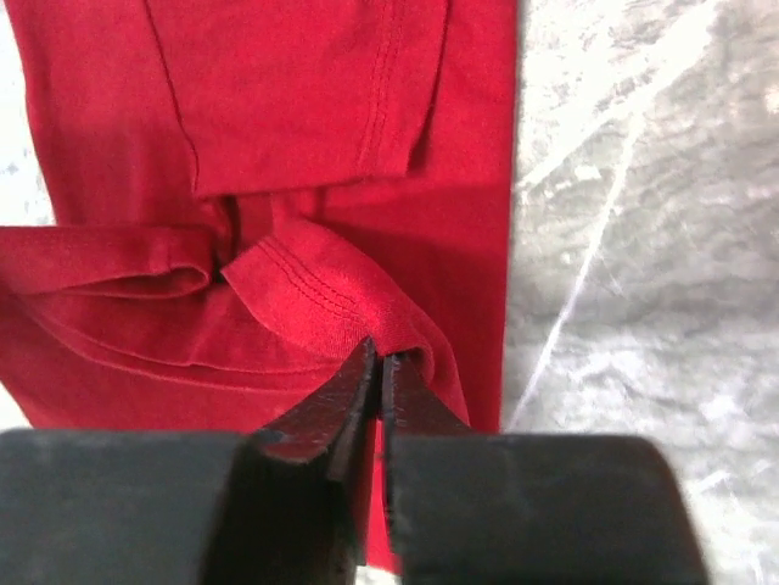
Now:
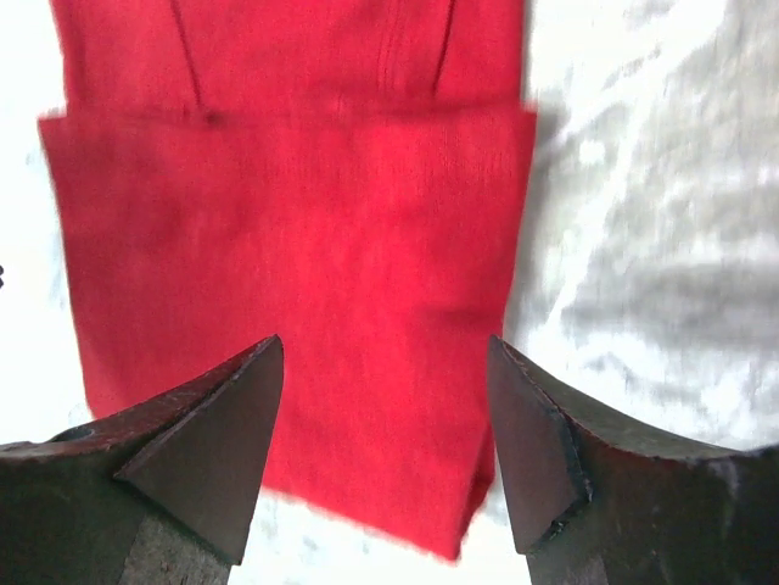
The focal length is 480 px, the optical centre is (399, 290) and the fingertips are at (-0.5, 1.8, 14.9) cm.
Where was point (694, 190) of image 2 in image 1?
[687, 213]
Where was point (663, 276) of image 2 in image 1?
[660, 294]
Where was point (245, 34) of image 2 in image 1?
[229, 58]
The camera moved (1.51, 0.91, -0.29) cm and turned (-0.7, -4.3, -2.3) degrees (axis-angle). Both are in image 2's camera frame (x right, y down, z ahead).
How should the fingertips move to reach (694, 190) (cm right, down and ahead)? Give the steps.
In image 1: (687, 213)
Lens distortion: small
With the camera's turn undone = (687, 213) rotated by (0.7, 4.3, 2.3) degrees = (742, 216)
Parallax in x = 742 - 694 = 48 px
Pixels from centre = 742 - 399 = 343 px
Depth = (focal length · move right - pixels from centre · move ahead) / parallax = (480 · 1.51 - 343 · (-0.29)) / 48 = (724.8 - (-99.47)) / 48 = 824.27 / 48 = 17.2 cm
Right of the camera = (x - centre x) · depth / focal length = (694 - 399) · 17.2 / 480 = 10.6 cm
Down from the camera = (y - centre y) · depth / focal length = (190 - 290) · 17.2 / 480 = -3.6 cm
Offset = (right, down, depth) - fingertips = (10.6, -3.6, 17.2) - (-0.5, 1.8, 14.9) = (11.1, -5.4, 2.3) cm
If I closed now, would that point be between the fingertips? no
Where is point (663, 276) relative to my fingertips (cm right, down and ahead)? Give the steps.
In image 1: (660, 294)
Lens distortion: small
With the camera's turn undone = (660, 294) rotated by (0.7, 4.3, 2.3) degrees = (708, 300)
Parallax in x = 708 - 663 = 45 px
Pixels from centre = 708 - 399 = 309 px
Depth = (focal length · move right - pixels from centre · move ahead) / parallax = (480 · 1.51 - 309 · (-0.29)) / 45 = (724.8 - (-89.61)) / 45 = 814.41 / 45 = 18.1 cm
Right of the camera = (x - centre x) · depth / focal length = (663 - 399) · 18.1 / 480 = 10.0 cm
Down from the camera = (y - centre y) · depth / focal length = (276 - 290) · 18.1 / 480 = -0.5 cm
Offset = (right, down, depth) - fingertips = (10.0, -0.5, 18.1) - (-0.5, 1.8, 14.9) = (10.5, -2.3, 3.2) cm
If I closed now, would that point be between the fingertips? no
